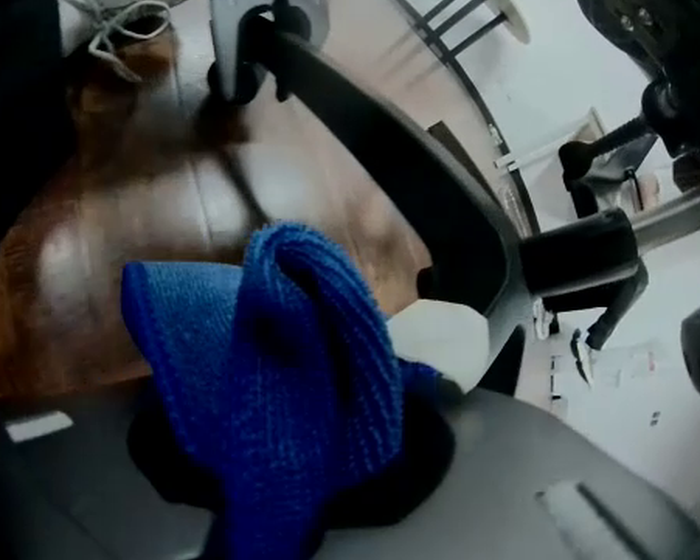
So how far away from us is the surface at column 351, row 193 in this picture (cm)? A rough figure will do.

31 cm.

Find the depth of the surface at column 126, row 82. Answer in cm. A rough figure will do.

11 cm.

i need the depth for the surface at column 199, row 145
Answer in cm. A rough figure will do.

17 cm.

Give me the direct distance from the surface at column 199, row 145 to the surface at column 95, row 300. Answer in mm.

166 mm.

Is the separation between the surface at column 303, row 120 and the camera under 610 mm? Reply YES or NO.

YES.

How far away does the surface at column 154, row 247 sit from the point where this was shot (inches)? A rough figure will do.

5 in.

